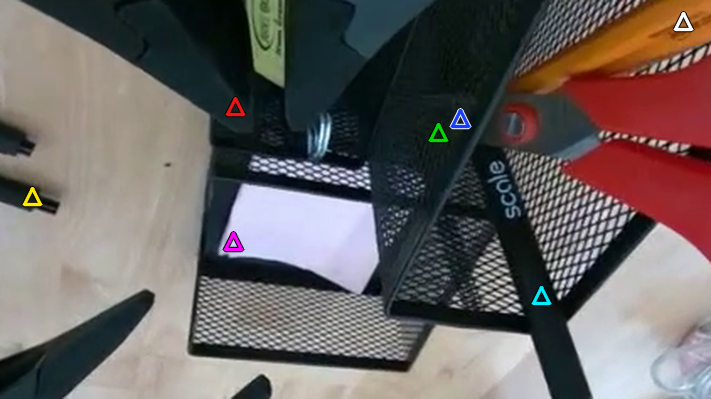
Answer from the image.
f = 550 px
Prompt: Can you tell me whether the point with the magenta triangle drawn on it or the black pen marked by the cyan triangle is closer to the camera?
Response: The nearer one is the black pen marked by the cyan triangle.

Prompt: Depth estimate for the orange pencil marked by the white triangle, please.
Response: I'd say 93mm.

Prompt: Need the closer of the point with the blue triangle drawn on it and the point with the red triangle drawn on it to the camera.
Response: The point with the red triangle drawn on it is the nearer one.

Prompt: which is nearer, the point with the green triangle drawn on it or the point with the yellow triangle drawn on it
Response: The point with the green triangle drawn on it is closer.

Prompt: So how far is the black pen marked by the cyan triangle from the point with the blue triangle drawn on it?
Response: It comes to 61mm.

